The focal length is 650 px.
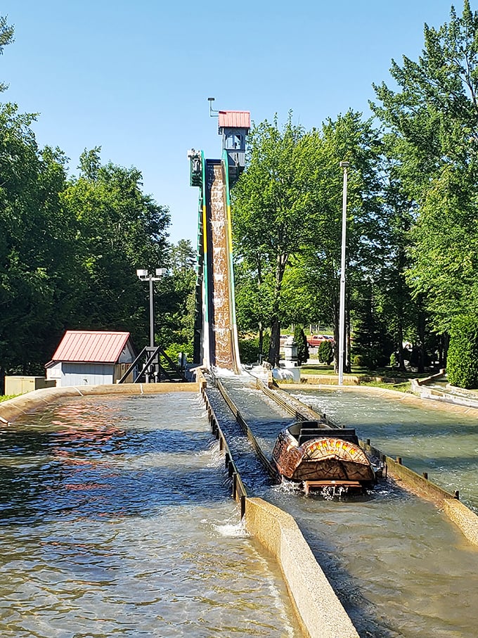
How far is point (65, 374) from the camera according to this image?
99.5ft

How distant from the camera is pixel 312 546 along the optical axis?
352 inches

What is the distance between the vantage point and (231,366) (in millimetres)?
33344

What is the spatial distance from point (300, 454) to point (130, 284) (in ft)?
143

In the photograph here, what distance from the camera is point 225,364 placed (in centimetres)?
3356

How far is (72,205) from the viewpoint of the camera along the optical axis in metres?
51.4

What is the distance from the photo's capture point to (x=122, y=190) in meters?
63.5

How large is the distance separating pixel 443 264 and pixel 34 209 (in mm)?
24588

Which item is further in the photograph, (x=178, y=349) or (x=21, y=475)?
(x=178, y=349)

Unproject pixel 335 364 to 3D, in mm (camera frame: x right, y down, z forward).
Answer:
(6272, 2965, 42500)

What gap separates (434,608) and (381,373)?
36.4m

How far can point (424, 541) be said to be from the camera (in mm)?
9102

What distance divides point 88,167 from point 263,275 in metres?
36.7

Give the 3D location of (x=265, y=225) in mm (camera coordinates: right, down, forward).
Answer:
(1684, -5973, 41844)

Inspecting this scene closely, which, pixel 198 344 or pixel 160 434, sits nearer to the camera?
pixel 160 434

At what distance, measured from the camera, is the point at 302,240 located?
4244 centimetres

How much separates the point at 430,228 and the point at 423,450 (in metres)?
19.7

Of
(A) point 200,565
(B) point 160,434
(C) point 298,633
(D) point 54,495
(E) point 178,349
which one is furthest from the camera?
(E) point 178,349

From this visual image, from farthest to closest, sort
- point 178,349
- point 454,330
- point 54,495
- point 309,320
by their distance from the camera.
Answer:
point 178,349 > point 309,320 > point 454,330 > point 54,495

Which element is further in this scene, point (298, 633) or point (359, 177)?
point (359, 177)

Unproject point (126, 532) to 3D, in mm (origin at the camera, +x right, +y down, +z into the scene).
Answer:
(-1630, 3087, 9461)

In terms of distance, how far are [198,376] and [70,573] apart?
21907 millimetres

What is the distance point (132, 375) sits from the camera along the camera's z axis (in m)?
32.3
